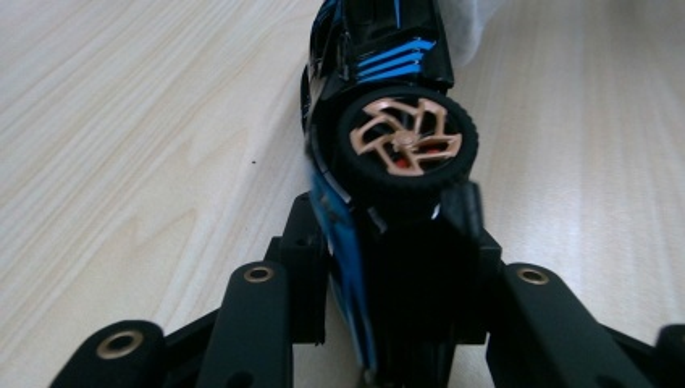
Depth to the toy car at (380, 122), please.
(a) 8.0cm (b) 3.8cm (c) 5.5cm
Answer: (c)
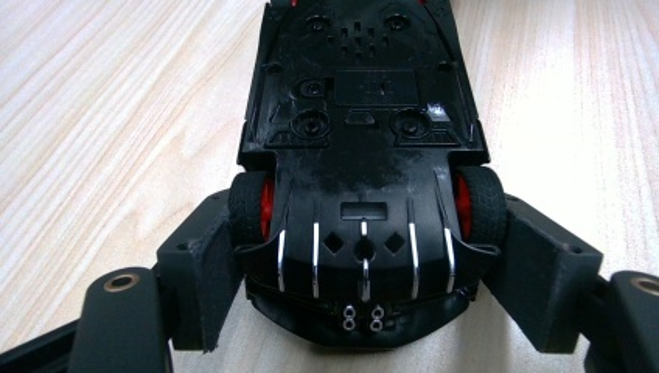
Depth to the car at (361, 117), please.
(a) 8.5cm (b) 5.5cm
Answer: (a)
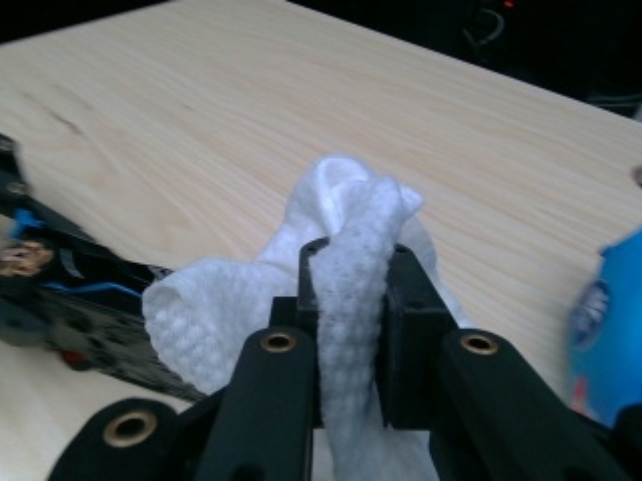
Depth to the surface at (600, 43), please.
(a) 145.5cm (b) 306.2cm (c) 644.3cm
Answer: (a)
